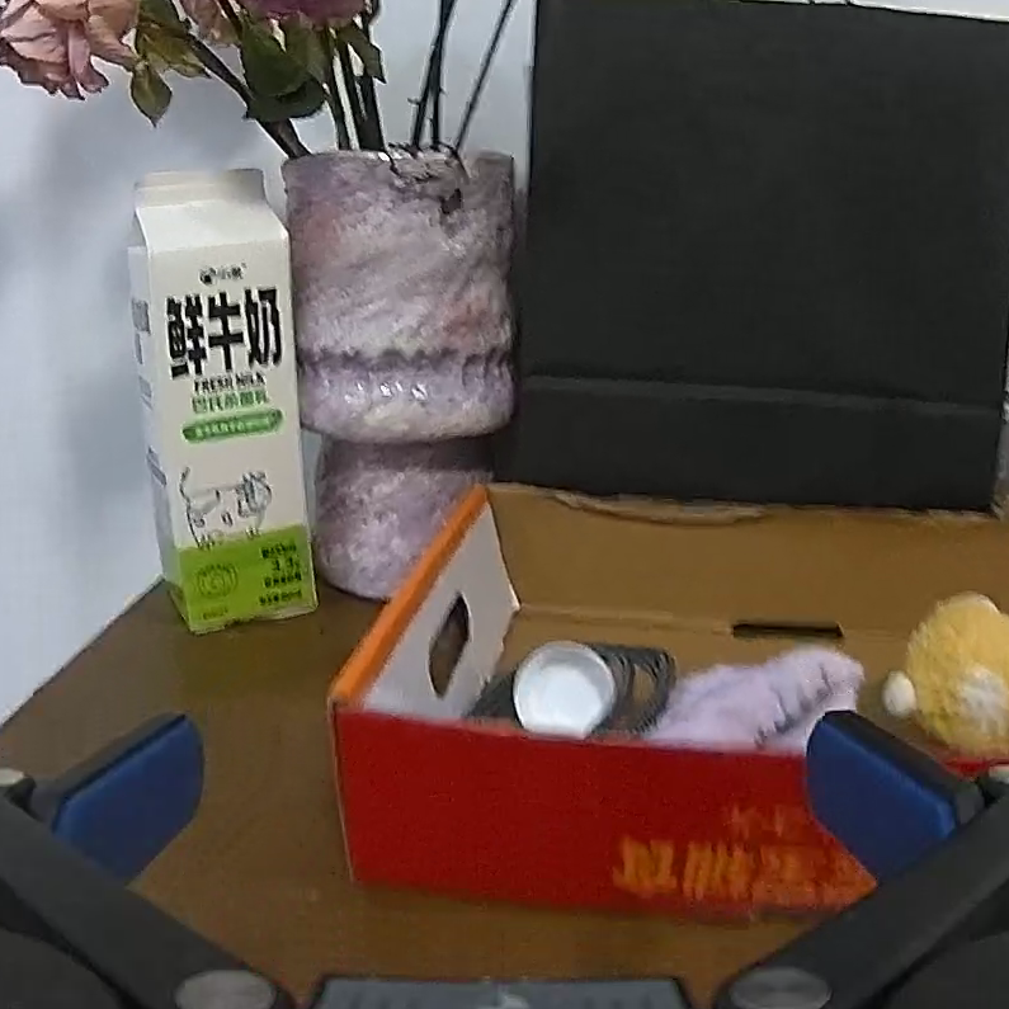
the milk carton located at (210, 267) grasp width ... 7.7 cm.
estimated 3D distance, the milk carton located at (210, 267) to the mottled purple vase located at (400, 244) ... 9.4 cm.
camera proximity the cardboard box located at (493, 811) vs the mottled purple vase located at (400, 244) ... The cardboard box.
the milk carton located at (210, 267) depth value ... 43.4 cm.
